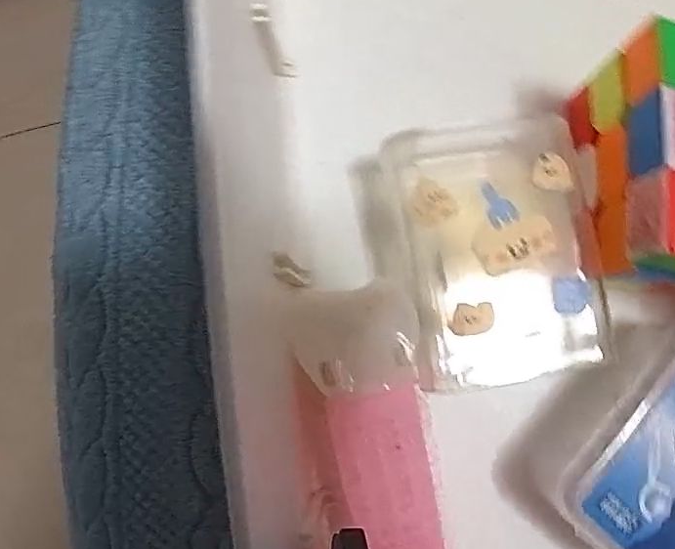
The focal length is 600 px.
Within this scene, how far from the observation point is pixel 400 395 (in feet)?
0.52

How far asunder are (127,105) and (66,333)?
85mm

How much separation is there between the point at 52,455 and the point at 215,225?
1.03m

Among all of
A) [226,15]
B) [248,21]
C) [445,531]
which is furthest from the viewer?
[445,531]

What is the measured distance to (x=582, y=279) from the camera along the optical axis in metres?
0.16

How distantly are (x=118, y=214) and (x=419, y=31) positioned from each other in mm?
123

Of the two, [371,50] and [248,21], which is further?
[371,50]

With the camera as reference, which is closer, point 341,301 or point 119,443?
point 341,301

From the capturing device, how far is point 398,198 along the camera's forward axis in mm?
171

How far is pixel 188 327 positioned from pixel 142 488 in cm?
5.9

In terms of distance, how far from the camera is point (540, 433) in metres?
0.19

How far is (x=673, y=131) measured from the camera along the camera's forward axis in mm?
138

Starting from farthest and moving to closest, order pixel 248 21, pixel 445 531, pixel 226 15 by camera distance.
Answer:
pixel 445 531 > pixel 248 21 > pixel 226 15

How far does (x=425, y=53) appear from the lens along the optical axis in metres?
0.20

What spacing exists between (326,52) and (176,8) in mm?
61

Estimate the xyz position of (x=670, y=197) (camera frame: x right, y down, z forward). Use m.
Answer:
(0.084, -0.023, 0.136)

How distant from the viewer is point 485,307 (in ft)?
0.53

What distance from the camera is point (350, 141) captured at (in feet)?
0.65

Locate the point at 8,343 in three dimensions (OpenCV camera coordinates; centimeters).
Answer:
(-59.7, 10.4, 97.3)

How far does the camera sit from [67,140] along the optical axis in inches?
8.05

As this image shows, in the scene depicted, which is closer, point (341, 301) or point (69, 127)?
point (341, 301)

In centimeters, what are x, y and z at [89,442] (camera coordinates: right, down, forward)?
(-8.7, 5.7, 19.2)

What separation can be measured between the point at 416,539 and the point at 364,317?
66 millimetres
